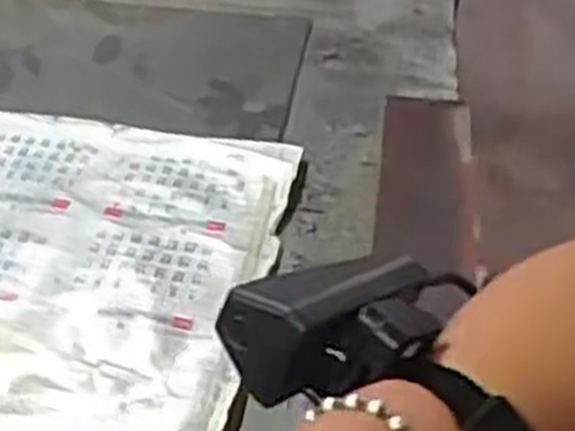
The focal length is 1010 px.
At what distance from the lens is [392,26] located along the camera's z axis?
0.67 m

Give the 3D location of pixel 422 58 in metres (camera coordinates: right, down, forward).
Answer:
(0.085, -0.100, 0.648)

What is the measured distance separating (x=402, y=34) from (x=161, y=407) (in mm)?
355

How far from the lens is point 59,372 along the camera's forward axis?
414 mm

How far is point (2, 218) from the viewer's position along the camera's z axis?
49.3 centimetres

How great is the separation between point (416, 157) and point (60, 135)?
195mm

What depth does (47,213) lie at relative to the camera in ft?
1.63

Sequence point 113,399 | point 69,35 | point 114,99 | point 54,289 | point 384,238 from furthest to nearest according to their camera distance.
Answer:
point 69,35, point 114,99, point 384,238, point 54,289, point 113,399

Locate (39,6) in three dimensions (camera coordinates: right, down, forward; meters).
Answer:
(-0.172, -0.146, 0.686)

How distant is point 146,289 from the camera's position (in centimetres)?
45.9

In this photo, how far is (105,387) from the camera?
0.41 meters

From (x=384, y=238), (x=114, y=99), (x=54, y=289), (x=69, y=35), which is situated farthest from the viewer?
(x=69, y=35)

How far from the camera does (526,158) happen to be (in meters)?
1.78

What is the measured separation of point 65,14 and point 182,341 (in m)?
0.33

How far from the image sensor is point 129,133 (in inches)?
21.44

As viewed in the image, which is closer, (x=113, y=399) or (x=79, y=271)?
(x=113, y=399)

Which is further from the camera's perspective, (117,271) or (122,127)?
(122,127)

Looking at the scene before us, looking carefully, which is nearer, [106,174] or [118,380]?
[118,380]

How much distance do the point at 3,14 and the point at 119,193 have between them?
8.83 inches

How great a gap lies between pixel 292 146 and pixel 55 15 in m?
0.23

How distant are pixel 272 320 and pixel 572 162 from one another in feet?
5.42

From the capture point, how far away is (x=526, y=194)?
5.710 feet

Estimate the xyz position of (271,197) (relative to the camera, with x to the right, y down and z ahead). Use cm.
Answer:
(-0.8, -0.9, 51.0)
